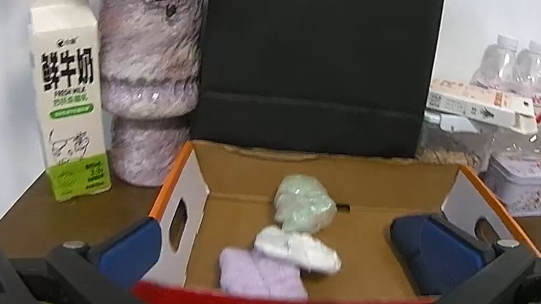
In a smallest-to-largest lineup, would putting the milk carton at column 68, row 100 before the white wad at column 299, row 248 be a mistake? Yes.
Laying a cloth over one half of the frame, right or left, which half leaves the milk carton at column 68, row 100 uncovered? Right.
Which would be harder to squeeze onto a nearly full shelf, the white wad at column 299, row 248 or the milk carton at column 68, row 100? The milk carton.
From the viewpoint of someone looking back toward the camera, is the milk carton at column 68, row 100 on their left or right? Right.
